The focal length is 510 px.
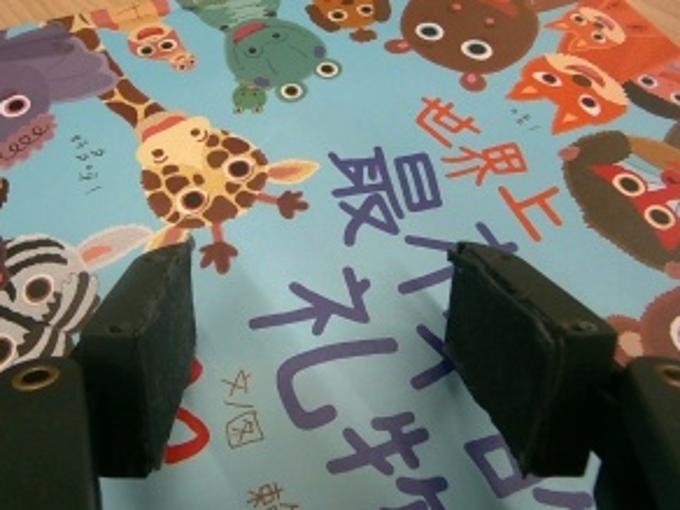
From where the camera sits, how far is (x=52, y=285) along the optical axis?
0.355ft

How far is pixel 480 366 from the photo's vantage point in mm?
85

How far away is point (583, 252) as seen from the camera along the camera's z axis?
12.6 centimetres

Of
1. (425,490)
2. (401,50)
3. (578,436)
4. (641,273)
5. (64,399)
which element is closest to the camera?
(64,399)

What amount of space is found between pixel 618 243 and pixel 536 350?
7.2 cm

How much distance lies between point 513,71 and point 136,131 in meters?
0.112

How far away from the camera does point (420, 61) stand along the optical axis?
157mm

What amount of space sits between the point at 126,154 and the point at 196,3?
0.224 feet

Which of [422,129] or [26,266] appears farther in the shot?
[422,129]

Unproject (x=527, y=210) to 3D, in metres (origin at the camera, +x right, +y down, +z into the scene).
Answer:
(0.046, -0.011, 0.131)

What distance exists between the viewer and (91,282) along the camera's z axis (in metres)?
0.109

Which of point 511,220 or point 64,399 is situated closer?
point 64,399

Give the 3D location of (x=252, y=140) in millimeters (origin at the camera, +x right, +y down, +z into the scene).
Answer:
(-24, -31, 135)

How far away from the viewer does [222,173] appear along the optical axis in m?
0.129

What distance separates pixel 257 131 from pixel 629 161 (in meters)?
0.099

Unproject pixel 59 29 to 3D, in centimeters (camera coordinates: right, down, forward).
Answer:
(-9.0, -7.3, 15.2)

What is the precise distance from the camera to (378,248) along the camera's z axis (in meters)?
0.122

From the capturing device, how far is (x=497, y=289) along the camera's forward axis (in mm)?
80

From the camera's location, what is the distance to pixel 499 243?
0.126 metres

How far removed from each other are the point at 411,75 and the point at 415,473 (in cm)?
11.0

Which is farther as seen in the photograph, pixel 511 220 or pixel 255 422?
pixel 511 220

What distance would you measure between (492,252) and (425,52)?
0.301ft

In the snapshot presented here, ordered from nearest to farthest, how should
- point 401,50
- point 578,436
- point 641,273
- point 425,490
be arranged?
point 578,436 < point 425,490 < point 641,273 < point 401,50
